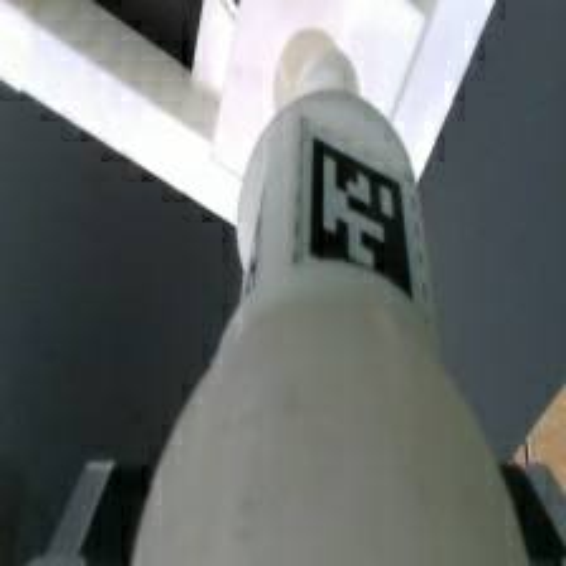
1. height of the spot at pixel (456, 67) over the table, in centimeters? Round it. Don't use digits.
three centimetres
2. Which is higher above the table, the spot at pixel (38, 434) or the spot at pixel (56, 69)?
the spot at pixel (56, 69)
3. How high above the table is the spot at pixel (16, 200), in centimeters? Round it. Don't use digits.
zero centimetres
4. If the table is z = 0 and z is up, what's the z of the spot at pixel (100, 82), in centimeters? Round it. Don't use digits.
three centimetres
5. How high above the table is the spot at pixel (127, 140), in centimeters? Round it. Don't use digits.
three centimetres
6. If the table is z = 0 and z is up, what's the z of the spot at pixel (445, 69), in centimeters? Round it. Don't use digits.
three centimetres
